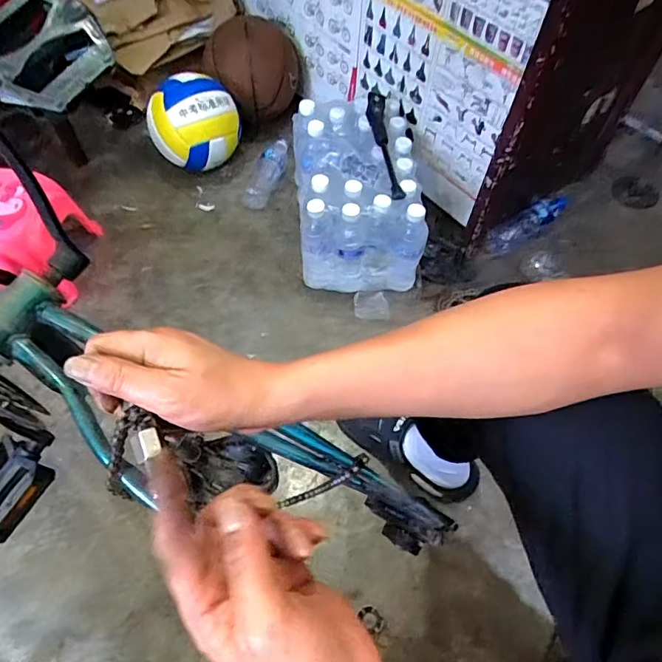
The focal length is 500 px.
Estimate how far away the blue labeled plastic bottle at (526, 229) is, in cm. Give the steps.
Opposite edges: (486, 251), (566, 198)
Actual size: about 22.3 cm
Size in pixels = sqrt((566 - 486)^2 + (251 - 198)^2) = 96 px
Distance = focal length * actual size / size in pixels = 500 * 22.3 / 96 = 116.1 cm
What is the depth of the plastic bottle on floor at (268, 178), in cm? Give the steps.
Opposite edges: (284, 140), (250, 208)
Actual size: about 18.6 cm
Size in pixels = sqrt((284 - 250)^2 + (208 - 140)^2) = 76 px
Distance = focal length * actual size / size in pixels = 500 * 18.6 / 76 = 122.4 cm
